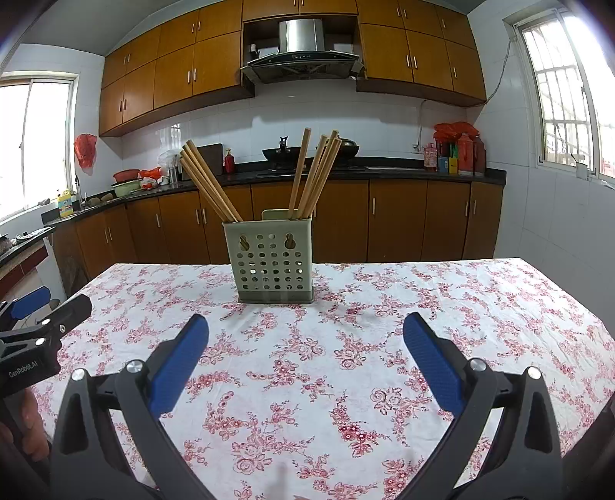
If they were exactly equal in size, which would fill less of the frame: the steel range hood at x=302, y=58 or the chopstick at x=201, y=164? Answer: the steel range hood
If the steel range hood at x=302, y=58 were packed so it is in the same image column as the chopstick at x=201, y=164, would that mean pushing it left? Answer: yes
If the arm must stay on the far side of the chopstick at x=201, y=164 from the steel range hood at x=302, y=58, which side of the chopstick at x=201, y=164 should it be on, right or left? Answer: left
